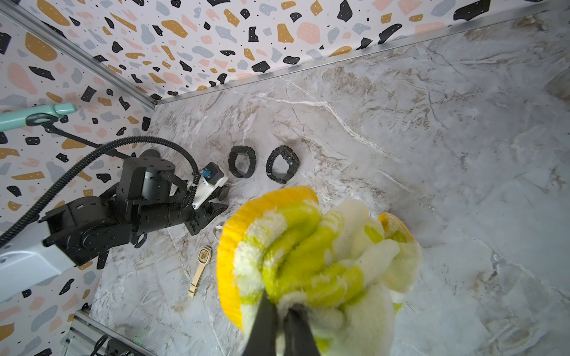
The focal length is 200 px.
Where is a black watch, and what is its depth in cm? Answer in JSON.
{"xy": [286, 152], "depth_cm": 43.9}
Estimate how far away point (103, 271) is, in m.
0.643
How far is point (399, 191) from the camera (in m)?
0.369
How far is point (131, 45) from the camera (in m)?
0.601
